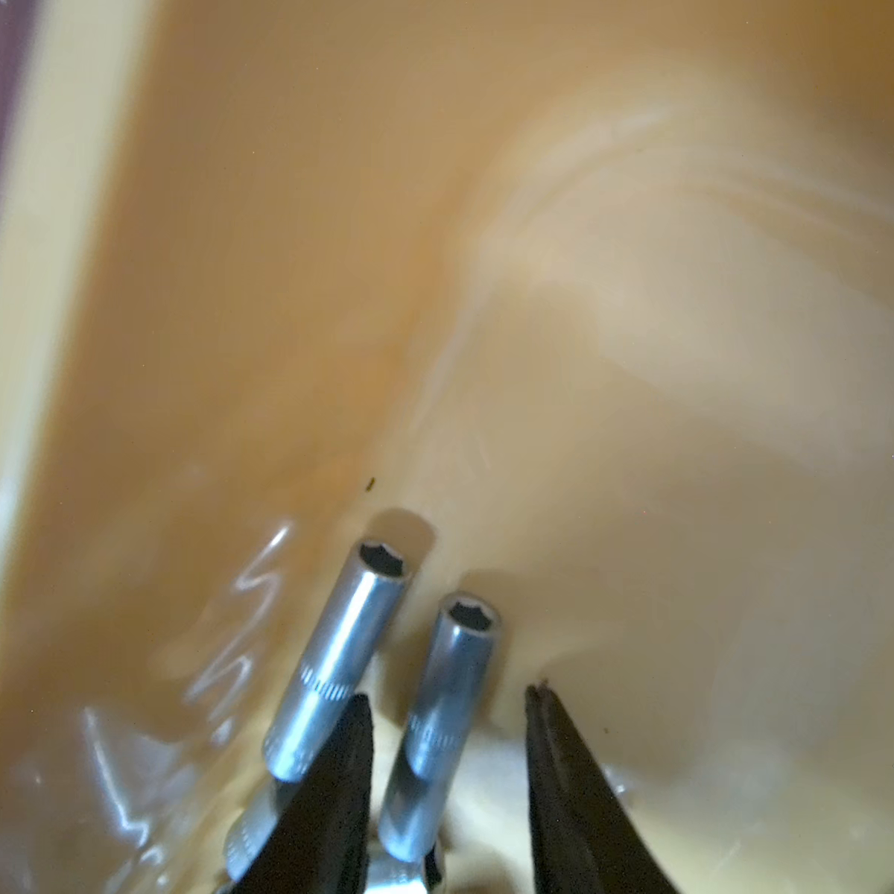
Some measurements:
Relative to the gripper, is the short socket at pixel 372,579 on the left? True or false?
True

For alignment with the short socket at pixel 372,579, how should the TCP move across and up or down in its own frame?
16 millimetres to the left / 28 millimetres up.

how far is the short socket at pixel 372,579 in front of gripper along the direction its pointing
Roughly 6 millimetres.

